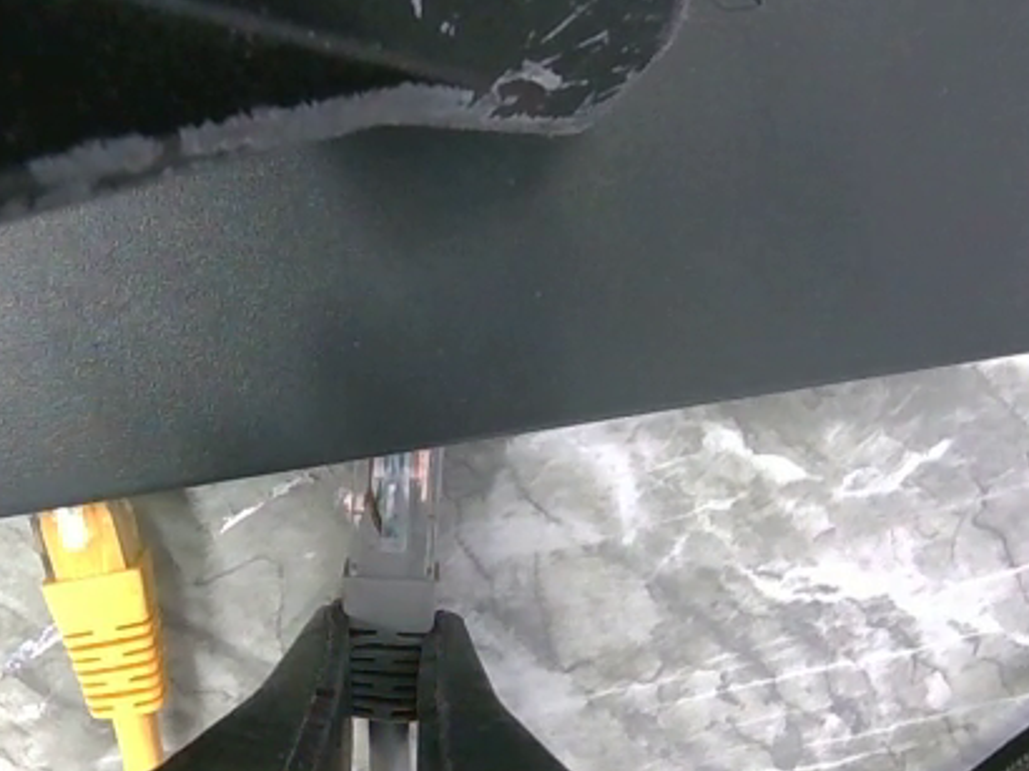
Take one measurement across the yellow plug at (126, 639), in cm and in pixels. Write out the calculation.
Physical size ≈ 1.2 cm
Endpoints: (70, 648), (159, 634)
Size in pixels = √((159 - 70)² + (648 - 634)²) = 90 px
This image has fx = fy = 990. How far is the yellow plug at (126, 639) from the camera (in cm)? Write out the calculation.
Depth = focal length · physical size / size in pixels = 990 · 1.2 / 90 = 13.2 cm
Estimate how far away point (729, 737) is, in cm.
16.9
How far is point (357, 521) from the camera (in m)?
0.133
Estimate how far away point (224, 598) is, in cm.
15.1
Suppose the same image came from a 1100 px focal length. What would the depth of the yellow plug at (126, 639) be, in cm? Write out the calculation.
Depth = focal length · physical size / size in pixels = 1100 · 1.2 / 90 = 14.7 cm
